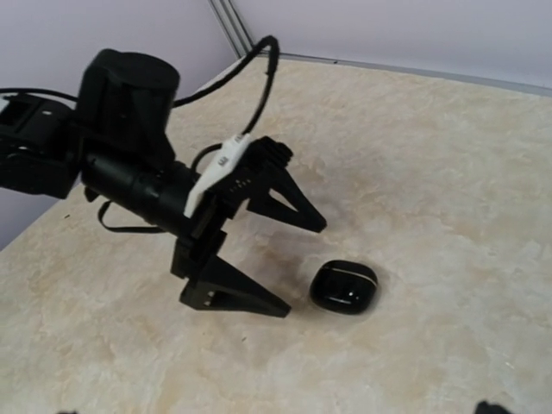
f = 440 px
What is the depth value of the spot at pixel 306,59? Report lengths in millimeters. 797 mm.
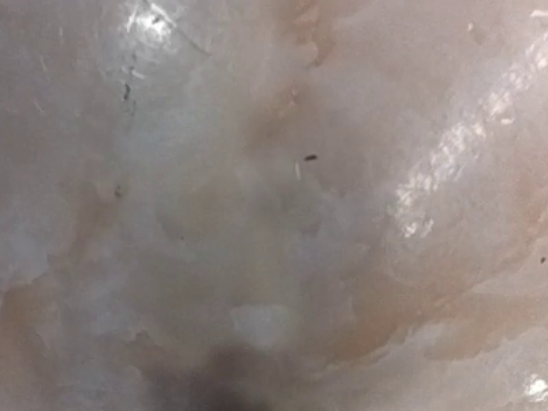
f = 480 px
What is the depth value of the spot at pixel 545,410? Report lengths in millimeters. 104 mm.
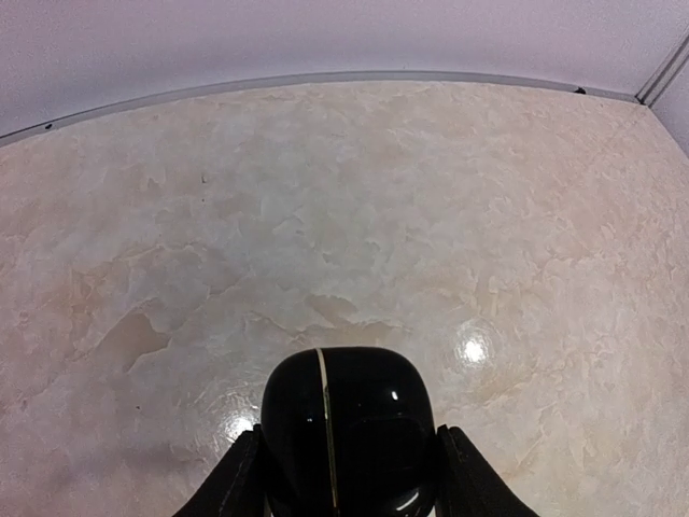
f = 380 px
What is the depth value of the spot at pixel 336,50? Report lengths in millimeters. 330 mm.
